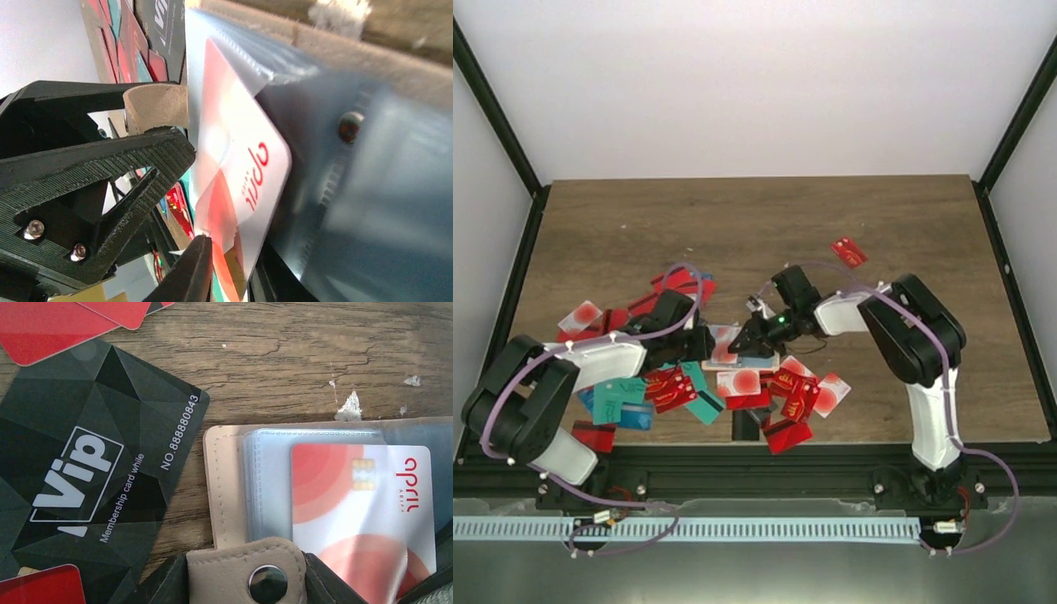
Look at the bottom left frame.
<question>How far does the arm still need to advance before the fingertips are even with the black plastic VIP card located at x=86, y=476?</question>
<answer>0.7 centimeters.</answer>
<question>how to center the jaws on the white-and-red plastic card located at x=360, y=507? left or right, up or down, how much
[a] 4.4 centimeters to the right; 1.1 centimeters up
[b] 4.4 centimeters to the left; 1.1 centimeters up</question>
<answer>a</answer>
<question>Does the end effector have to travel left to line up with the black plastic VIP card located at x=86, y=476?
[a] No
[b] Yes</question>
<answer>b</answer>
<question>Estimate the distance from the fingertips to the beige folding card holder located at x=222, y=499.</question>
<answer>2.4 centimeters.</answer>
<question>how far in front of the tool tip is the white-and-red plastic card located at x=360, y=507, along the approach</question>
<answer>2.1 centimeters.</answer>
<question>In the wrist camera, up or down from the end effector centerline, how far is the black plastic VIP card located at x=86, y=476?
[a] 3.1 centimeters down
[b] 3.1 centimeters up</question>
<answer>b</answer>
